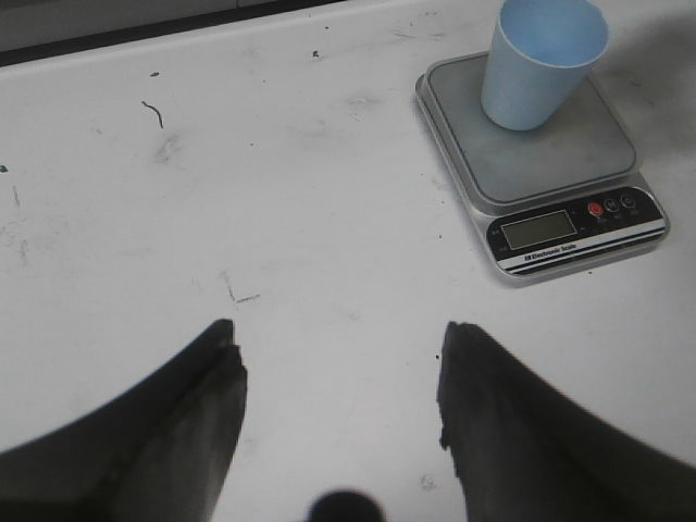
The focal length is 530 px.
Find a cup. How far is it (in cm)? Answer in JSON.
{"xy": [549, 42], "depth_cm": 39.9}
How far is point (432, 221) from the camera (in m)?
0.426
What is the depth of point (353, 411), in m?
0.359
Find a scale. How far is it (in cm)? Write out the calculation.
Pixel: (559, 201)
Opposite edges: (460, 194), (620, 121)
Apparent size = sqrt((620 - 460)**2 + (194 - 121)**2) = 176 px
Physical size ~ 14.5 cm
Distance = focal length * physical size / apparent size = 530 * 14.5 / 176 = 43.7 cm
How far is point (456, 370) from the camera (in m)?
0.112
